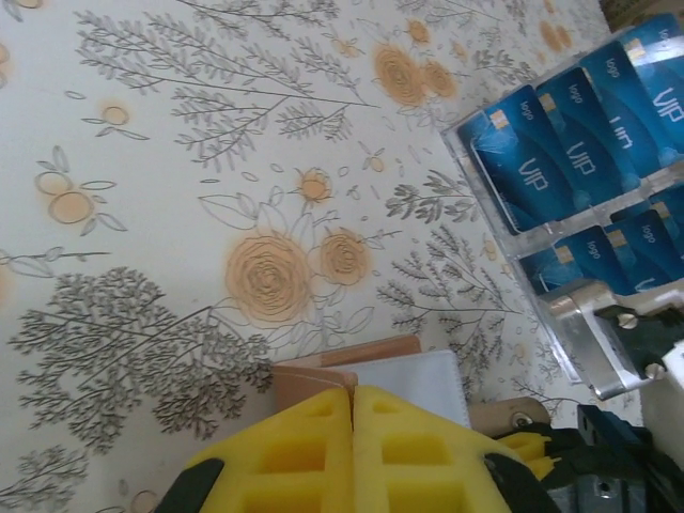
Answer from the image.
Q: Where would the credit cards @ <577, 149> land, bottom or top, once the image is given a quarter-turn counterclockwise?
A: top
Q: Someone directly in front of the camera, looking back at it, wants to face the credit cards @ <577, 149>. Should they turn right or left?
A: left
